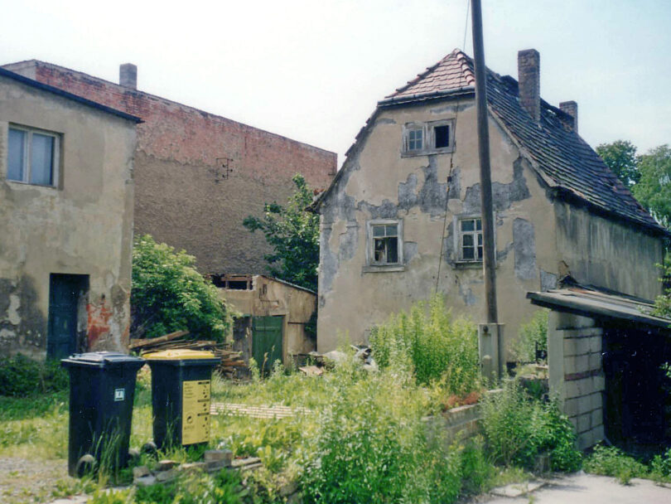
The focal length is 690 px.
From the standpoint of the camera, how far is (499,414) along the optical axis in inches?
400

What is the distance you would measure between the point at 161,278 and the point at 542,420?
34.3ft

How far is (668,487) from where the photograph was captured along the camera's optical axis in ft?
31.2

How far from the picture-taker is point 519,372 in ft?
39.0

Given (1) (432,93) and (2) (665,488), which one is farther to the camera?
(1) (432,93)

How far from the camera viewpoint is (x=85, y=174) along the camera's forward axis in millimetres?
14477

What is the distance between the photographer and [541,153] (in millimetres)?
17328

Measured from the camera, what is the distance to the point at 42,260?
13367 millimetres

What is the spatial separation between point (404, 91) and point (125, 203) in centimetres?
789

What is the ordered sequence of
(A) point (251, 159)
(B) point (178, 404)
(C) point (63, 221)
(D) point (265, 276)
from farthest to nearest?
1. (A) point (251, 159)
2. (D) point (265, 276)
3. (C) point (63, 221)
4. (B) point (178, 404)

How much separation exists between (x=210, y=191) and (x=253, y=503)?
66.6 ft

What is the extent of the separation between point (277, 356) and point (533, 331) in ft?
32.0

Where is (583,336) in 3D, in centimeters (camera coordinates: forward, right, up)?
(1207, 434, -149)

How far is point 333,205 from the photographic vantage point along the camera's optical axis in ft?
62.3

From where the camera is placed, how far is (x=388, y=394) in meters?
8.08

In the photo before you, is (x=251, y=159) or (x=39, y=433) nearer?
(x=39, y=433)

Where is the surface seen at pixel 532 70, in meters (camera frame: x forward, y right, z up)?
(20.03, 5.72, 5.28)

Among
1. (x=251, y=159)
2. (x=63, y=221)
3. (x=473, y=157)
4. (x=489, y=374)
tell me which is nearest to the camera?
(x=489, y=374)

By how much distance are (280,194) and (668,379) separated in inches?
749

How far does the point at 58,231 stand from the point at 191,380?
811cm

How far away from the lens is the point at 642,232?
2159 cm

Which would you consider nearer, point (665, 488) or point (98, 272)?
point (665, 488)

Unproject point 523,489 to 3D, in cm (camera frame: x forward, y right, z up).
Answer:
(908, 248, -313)
